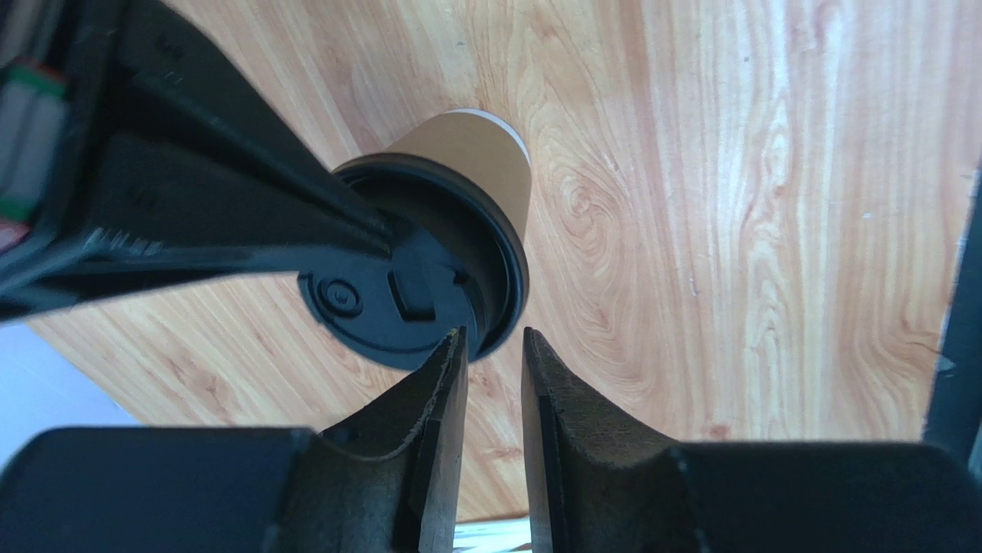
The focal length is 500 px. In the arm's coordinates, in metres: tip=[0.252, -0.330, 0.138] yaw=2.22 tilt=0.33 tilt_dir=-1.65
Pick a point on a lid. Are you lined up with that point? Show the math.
Lid: at (369, 329)
Spot straight below the gripper: (522, 274)
Offset right in the image: about -0.052 m
Offset up in the image: about -0.019 m
Image right, in the arm's axes = (cos(yaw), sin(yaw)) = (cos(2.22), sin(2.22)) = (-0.605, 0.797)
Image up, in the arm's axes = (-sin(yaw), cos(yaw)) = (-0.797, -0.605)
Move = offset right * image right + offset up * image up = -0.052 * (-0.605, 0.797) + (-0.019) * (-0.797, -0.605) = (0.047, -0.030) m
Goal = tip + move = (0.252, -0.330) + (0.047, -0.030) = (0.299, -0.360) m
Length of the move = sqrt(0.047^2 + (-0.030)^2) = 0.056 m
Lined up (within 0.02 m)? 0.056 >= 0.02, so no
